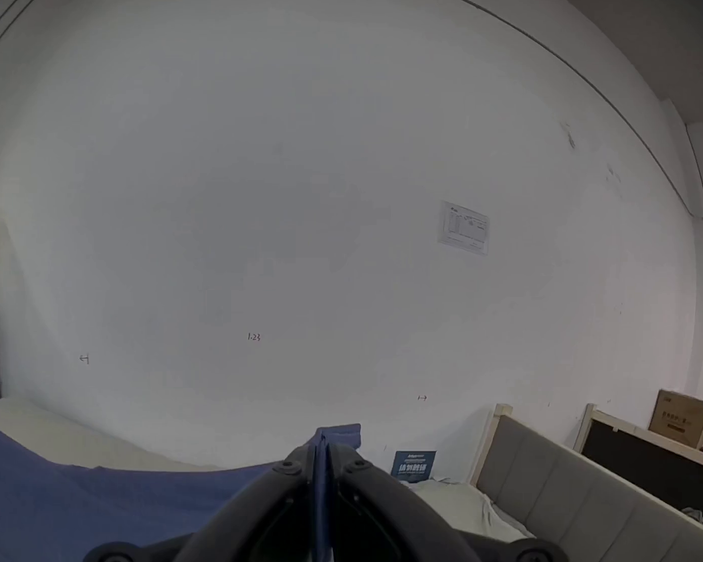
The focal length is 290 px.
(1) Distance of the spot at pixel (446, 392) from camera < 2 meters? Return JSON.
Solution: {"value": true}
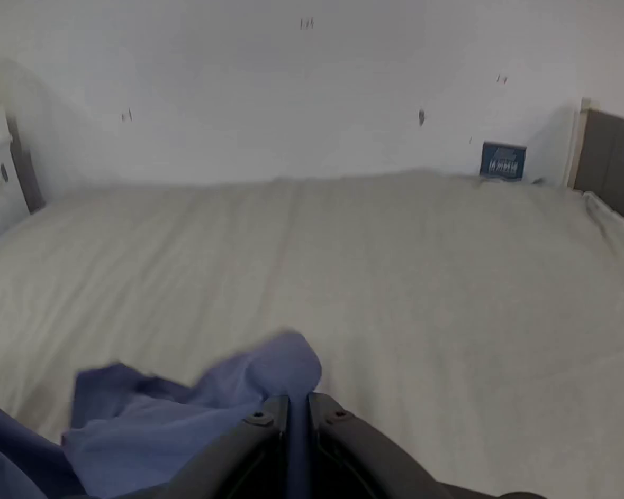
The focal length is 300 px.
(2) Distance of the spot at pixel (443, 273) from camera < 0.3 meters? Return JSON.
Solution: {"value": false}
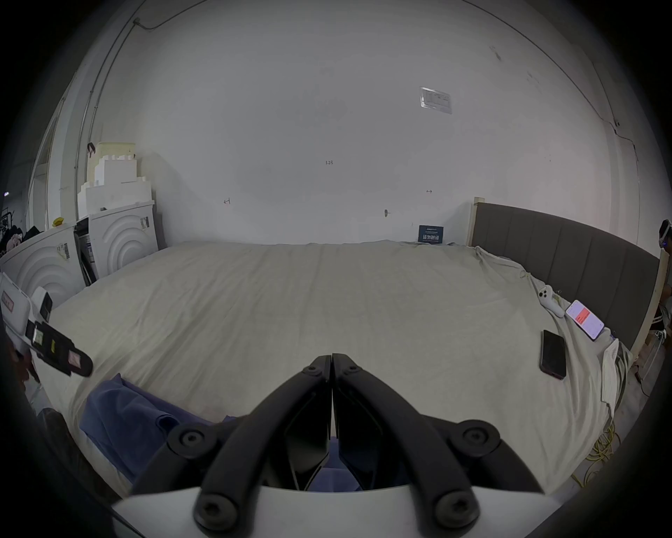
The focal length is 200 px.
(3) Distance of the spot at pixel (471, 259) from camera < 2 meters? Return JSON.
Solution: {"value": true}
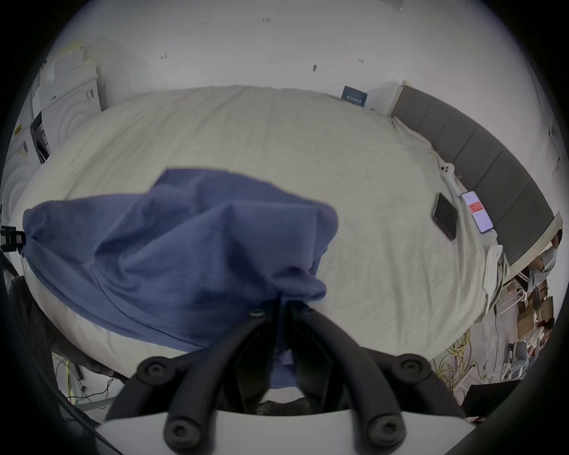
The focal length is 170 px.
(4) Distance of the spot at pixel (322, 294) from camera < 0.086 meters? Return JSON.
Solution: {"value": false}
